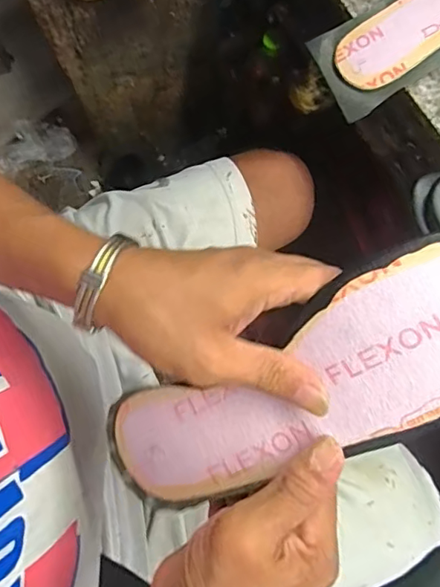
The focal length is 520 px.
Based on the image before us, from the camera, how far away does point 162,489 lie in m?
0.363

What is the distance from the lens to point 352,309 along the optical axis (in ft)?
0.964

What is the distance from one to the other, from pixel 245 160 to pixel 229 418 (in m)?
0.297

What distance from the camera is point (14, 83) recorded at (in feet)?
3.218

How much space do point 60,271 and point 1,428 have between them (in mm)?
112

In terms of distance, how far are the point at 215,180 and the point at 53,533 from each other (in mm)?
323

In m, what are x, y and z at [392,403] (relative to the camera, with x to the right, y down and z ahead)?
(0.094, 0.055, 0.308)

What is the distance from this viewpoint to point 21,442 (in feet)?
1.157

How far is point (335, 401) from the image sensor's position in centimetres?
31.6

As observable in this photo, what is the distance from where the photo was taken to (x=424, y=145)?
0.485 m

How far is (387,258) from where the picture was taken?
0.279 m

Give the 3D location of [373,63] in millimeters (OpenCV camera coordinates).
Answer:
(136, -203, 427)

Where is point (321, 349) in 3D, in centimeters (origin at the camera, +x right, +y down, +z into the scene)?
(5.7, 2.7, 30.8)

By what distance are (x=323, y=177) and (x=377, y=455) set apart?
51.8 centimetres

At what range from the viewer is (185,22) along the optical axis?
699 millimetres

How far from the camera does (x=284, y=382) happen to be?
30.4 centimetres

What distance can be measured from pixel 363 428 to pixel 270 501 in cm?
6.3
